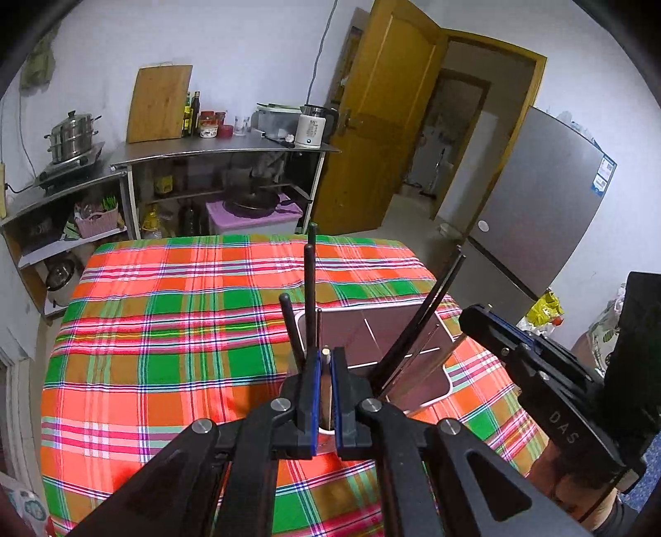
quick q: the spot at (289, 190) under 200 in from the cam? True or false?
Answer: true
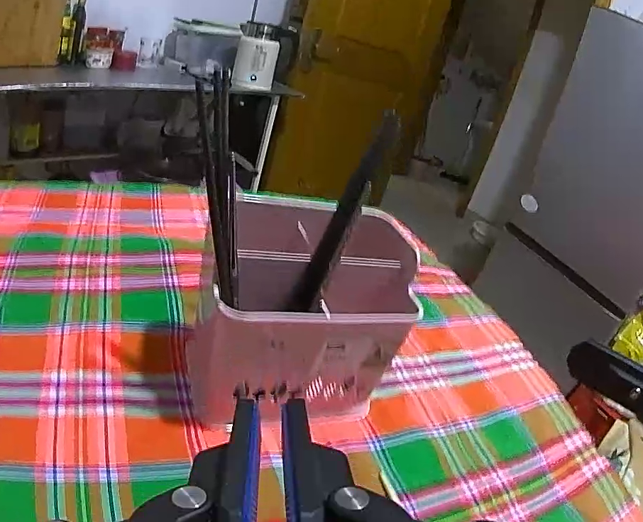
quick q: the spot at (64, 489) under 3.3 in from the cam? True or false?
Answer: false
